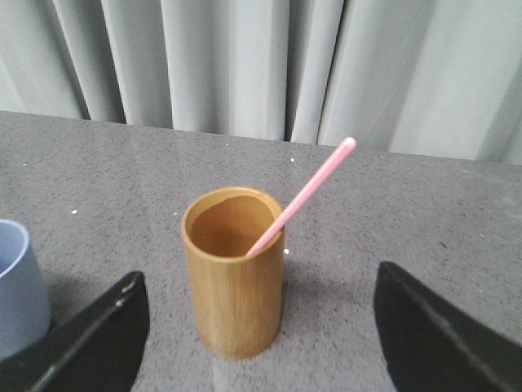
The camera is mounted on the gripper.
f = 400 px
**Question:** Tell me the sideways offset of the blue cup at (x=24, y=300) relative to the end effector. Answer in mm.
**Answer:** Just about 189 millimeters to the left.

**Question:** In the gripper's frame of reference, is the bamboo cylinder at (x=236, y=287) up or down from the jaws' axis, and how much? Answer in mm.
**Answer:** Shift 99 millimeters down.

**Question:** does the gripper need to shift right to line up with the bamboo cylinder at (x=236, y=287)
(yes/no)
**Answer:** no

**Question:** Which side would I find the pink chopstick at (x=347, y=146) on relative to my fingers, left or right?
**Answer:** It's right for the pink chopstick at (x=347, y=146).

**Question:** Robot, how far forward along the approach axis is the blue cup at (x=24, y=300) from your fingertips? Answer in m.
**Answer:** About 0.169 meters.

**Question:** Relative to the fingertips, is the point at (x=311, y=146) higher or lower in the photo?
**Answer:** The point at (x=311, y=146) is higher in the photo.

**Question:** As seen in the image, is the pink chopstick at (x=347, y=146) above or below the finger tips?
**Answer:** The pink chopstick at (x=347, y=146) appears above the finger tips in the image.

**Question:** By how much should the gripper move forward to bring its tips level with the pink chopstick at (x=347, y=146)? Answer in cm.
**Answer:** Around 13.6 centimeters forward.

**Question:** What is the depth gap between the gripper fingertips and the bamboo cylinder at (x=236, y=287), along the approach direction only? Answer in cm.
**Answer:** Still 14.7 centimeters.

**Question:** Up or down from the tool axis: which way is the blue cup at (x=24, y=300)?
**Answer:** It's down.

